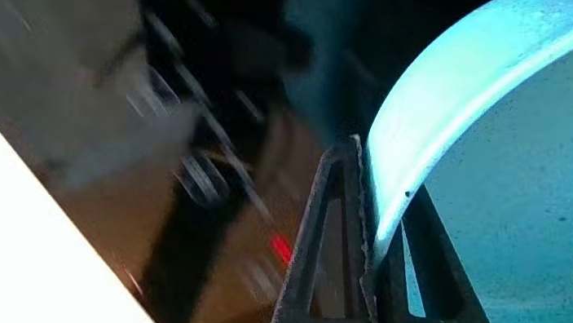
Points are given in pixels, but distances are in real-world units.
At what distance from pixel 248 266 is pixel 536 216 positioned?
0.10m

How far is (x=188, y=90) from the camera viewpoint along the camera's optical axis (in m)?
0.15

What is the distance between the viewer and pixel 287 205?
0.18 meters

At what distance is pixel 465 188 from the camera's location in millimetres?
160

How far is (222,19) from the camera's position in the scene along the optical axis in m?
0.15

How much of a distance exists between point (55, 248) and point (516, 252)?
148 mm

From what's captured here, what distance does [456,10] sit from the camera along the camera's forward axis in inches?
6.09

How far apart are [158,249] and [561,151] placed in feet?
0.43

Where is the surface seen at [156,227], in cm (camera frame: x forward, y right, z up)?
(17.5, -4.2, -2.2)

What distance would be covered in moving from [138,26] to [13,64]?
35 mm

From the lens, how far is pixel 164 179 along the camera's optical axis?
0.17 metres

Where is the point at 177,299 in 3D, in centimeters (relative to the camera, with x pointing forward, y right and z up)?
(18.9, -3.8, -4.9)

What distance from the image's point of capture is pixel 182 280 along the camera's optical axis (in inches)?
7.30

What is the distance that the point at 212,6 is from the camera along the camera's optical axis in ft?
0.48

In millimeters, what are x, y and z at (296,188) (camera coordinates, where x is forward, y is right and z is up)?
(173, 4, -9)

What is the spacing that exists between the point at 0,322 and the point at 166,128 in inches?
3.61

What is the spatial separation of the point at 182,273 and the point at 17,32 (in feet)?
0.30

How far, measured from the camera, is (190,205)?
172 mm
